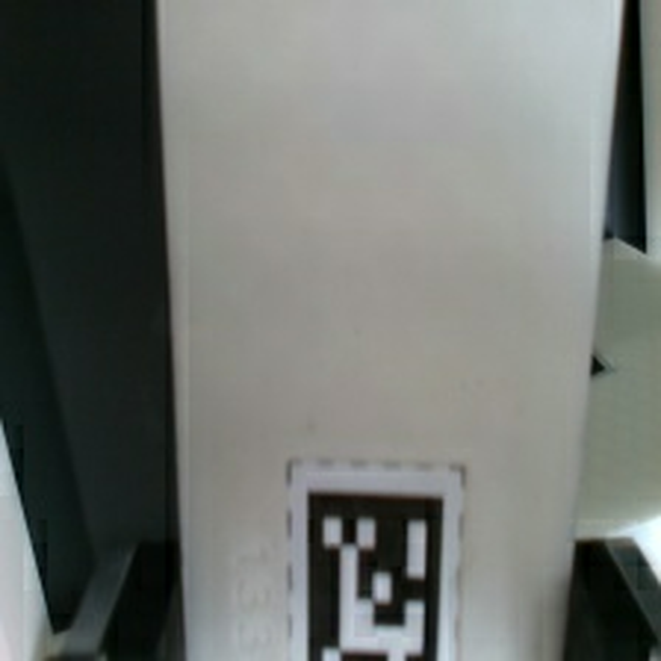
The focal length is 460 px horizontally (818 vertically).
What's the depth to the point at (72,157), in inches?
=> Approximately 9.1 inches
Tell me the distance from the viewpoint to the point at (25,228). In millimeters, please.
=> Approximately 235 millimeters
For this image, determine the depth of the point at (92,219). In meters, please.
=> Approximately 0.236 meters
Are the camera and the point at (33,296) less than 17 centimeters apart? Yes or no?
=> No
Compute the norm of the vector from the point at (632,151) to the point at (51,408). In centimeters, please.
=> Approximately 31.2 centimeters
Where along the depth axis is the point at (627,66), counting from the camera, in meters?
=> Approximately 0.229 meters
